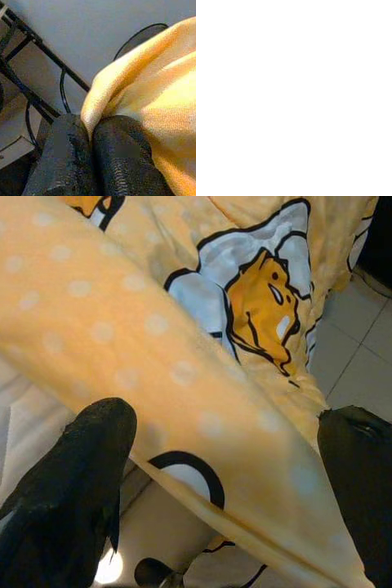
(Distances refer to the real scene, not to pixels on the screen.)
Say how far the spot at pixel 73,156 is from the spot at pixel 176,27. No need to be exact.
I'd say 6 cm.
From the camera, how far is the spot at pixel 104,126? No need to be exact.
It's 8 cm away.
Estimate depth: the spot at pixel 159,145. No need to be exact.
Looks like 9 cm.
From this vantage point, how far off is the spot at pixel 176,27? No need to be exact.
It's about 10 cm away.
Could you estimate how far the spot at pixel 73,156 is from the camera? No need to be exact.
Somewhere near 7 cm.
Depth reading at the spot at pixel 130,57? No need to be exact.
10 cm or so.
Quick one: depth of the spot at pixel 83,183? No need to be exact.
Maybe 6 cm.
